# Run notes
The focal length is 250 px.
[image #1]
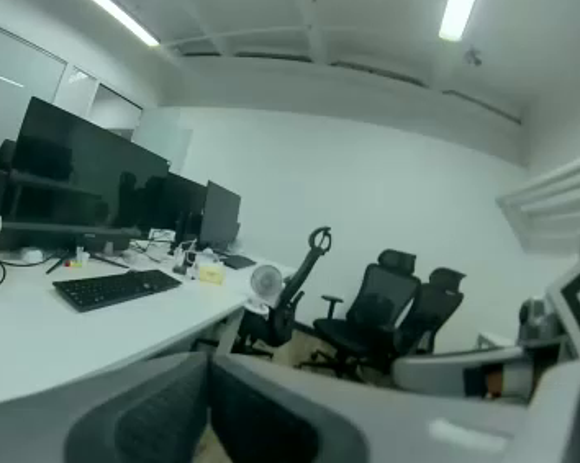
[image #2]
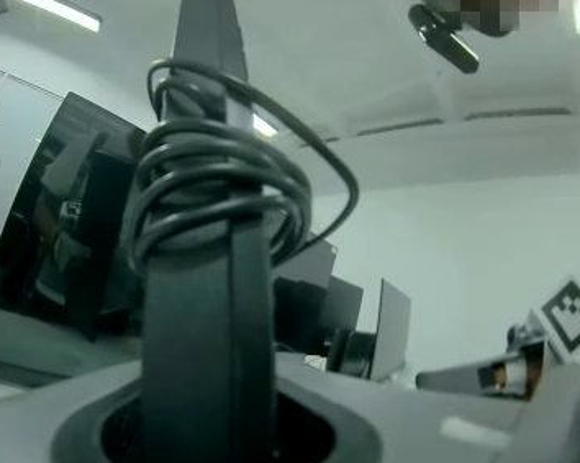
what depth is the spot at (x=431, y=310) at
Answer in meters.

2.22

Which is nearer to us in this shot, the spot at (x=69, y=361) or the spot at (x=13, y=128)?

spot at (x=69, y=361)

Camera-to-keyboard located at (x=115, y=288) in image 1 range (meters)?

0.54

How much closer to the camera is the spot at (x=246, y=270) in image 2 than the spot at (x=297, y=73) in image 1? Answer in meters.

3.19

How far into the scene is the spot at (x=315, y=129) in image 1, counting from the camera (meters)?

3.10

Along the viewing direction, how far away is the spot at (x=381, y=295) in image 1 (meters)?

2.19

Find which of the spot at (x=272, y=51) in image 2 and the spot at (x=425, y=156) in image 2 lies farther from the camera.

spot at (x=425, y=156) in image 2

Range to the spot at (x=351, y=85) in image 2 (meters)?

2.87

